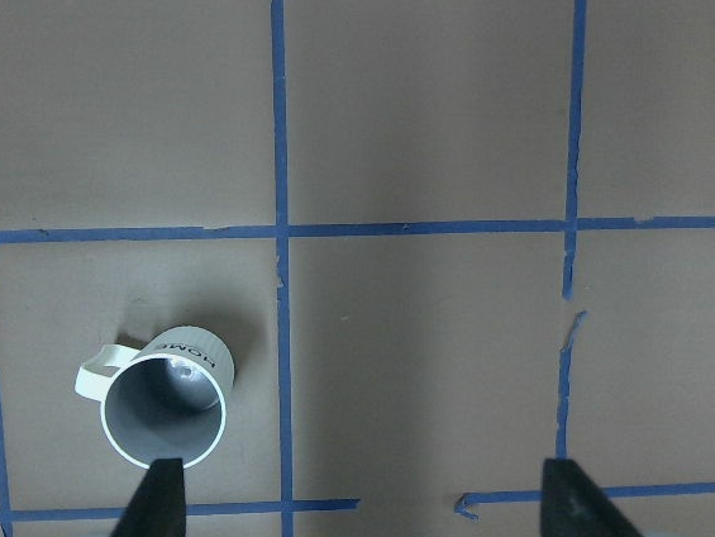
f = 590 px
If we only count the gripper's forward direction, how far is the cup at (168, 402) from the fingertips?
32.3 cm
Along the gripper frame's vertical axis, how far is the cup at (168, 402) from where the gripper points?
down by 9.6 cm
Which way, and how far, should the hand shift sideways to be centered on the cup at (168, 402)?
left by 13.6 cm
